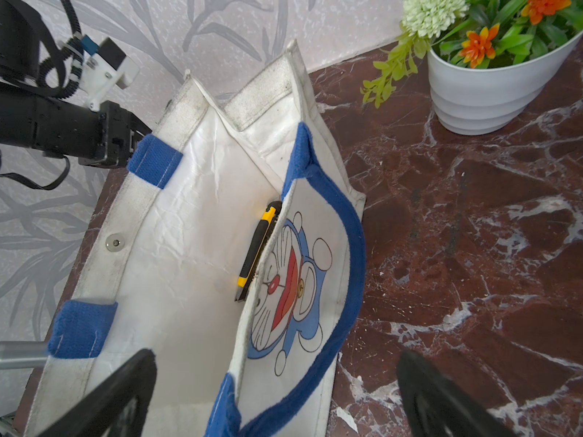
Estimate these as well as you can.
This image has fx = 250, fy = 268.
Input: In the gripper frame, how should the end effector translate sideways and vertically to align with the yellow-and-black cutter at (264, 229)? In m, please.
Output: left: 0.018 metres, down: 0.093 metres
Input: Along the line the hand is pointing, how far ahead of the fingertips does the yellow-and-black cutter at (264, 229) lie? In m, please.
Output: approximately 0.268 metres
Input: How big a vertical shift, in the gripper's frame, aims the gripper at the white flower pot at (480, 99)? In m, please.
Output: up: 0.079 metres
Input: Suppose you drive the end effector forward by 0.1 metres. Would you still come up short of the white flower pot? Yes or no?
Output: yes
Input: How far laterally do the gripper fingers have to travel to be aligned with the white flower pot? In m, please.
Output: right: 0.223 metres
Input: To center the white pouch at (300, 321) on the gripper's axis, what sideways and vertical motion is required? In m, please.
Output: right: 0.029 metres, down: 0.136 metres
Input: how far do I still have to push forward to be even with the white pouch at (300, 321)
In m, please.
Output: approximately 0.144 metres
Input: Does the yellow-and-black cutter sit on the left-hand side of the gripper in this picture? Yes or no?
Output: yes
